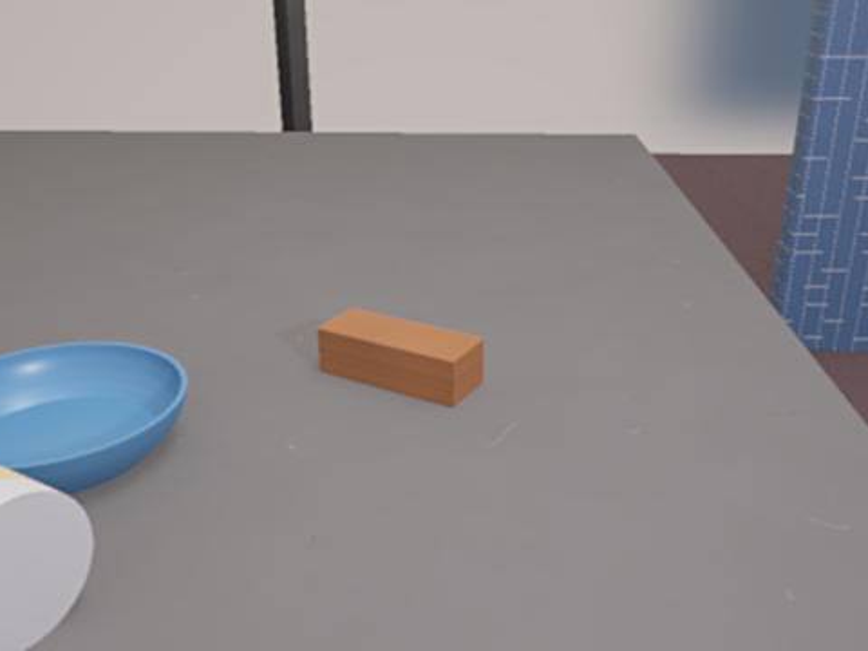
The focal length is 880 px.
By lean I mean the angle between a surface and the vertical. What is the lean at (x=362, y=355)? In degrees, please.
0°
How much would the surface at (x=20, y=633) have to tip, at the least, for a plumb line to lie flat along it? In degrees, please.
0°
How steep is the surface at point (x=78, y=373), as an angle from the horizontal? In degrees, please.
56°
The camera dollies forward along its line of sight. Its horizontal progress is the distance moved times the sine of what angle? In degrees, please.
67°
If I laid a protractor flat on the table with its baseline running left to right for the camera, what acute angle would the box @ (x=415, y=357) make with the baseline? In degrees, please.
31°
